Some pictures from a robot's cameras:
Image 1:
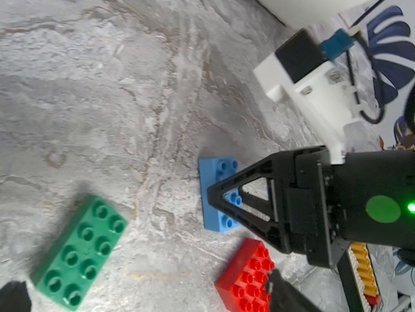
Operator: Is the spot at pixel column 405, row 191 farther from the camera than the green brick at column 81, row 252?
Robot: Yes
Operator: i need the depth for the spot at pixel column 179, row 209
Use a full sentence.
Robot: Measured from the camera, the spot at pixel column 179, row 209 is 25.2 centimeters away.
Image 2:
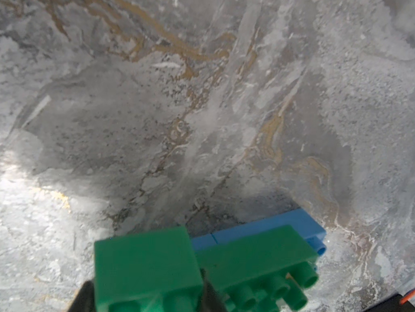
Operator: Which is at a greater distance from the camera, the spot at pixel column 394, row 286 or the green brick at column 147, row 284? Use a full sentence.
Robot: Between the spot at pixel column 394, row 286 and the green brick at column 147, row 284, the greater distance from the camera belongs to the spot at pixel column 394, row 286.
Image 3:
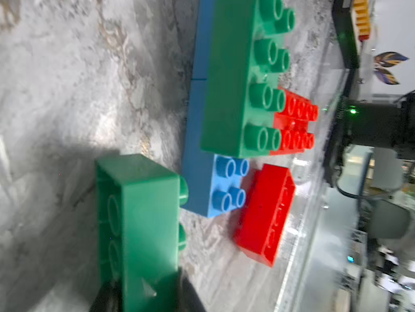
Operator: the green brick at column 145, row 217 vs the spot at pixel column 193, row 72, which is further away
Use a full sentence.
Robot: Looking at the green brick at column 145, row 217 and the spot at pixel column 193, row 72, the one further back is the spot at pixel column 193, row 72.
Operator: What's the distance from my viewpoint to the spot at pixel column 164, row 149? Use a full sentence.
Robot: The estimated depth of the spot at pixel column 164, row 149 from the camera is 12.4 centimeters.
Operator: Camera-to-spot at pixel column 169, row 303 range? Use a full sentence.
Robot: In camera coordinates, the spot at pixel column 169, row 303 has a depth of 9.2 centimeters.
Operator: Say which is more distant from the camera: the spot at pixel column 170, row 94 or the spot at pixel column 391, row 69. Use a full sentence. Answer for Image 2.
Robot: Of the spot at pixel column 170, row 94 and the spot at pixel column 391, row 69, the more remote from the camera is the spot at pixel column 391, row 69.
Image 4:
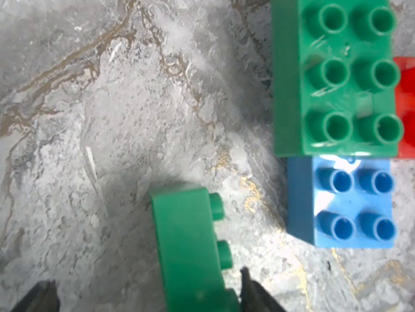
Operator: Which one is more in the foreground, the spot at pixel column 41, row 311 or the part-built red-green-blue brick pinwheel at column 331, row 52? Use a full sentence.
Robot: Out of the spot at pixel column 41, row 311 and the part-built red-green-blue brick pinwheel at column 331, row 52, closest to the camera is the spot at pixel column 41, row 311.
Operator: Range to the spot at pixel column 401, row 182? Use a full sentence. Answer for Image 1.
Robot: From where the picture was taken, the spot at pixel column 401, row 182 is about 19.5 centimeters away.
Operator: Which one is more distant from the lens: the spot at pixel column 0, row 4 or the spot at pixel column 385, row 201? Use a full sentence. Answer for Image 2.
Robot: Seen from the camera, of the spot at pixel column 0, row 4 and the spot at pixel column 385, row 201 the further one is the spot at pixel column 385, row 201.
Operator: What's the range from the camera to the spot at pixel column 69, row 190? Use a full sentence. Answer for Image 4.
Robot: The z-distance from the camera to the spot at pixel column 69, row 190 is 11.0 centimeters.
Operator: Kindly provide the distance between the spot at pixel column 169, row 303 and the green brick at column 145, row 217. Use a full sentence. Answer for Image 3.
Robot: As the crow flies, the spot at pixel column 169, row 303 to the green brick at column 145, row 217 is 3.1 centimeters.
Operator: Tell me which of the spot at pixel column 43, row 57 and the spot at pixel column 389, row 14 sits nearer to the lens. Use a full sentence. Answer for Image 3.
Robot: Between the spot at pixel column 43, row 57 and the spot at pixel column 389, row 14, the lens is nearest to the spot at pixel column 43, row 57.
